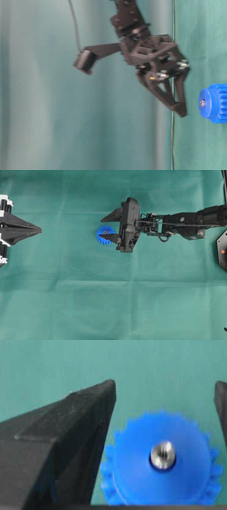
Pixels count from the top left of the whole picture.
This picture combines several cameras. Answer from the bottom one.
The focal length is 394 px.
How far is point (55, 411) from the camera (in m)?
0.11
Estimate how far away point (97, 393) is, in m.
0.14
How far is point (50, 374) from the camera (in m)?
0.27
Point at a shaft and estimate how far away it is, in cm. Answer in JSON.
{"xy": [164, 453], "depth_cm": 19.3}
